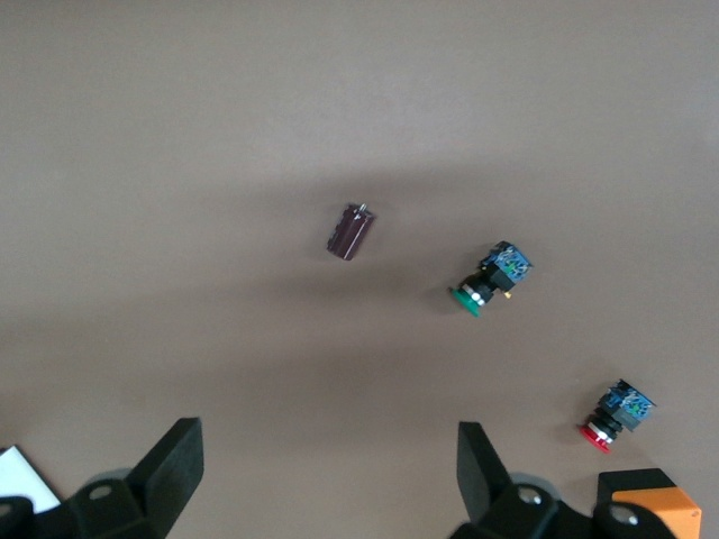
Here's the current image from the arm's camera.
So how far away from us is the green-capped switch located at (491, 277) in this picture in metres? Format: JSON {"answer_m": 0.437}
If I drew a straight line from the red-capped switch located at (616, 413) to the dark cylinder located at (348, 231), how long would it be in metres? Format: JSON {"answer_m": 0.354}
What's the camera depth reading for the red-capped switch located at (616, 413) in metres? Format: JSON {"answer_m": 0.472}
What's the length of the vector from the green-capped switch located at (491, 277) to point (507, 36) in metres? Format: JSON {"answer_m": 0.229}
